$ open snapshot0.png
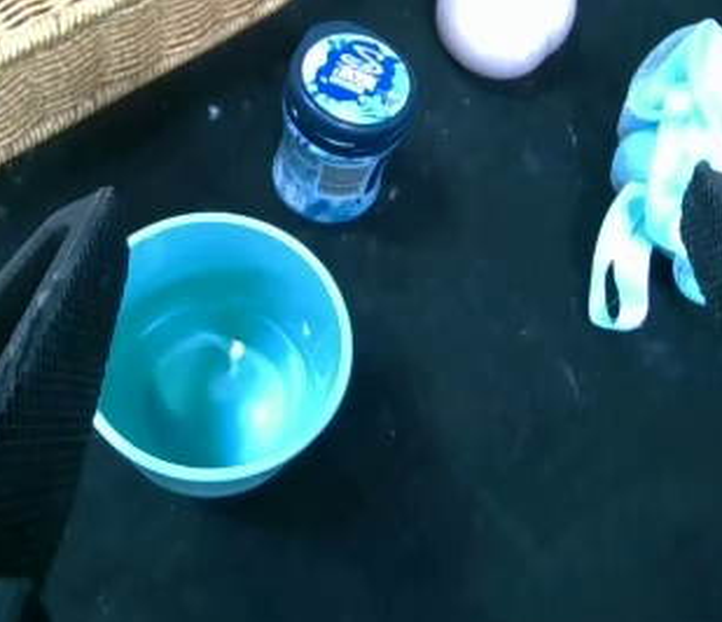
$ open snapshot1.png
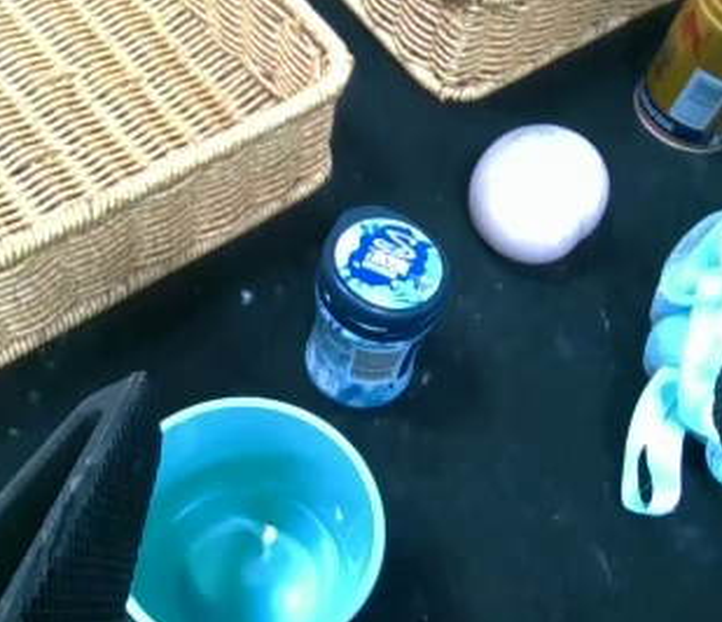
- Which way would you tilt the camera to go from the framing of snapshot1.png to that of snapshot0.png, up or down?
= down
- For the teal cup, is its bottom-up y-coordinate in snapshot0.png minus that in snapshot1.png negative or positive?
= positive
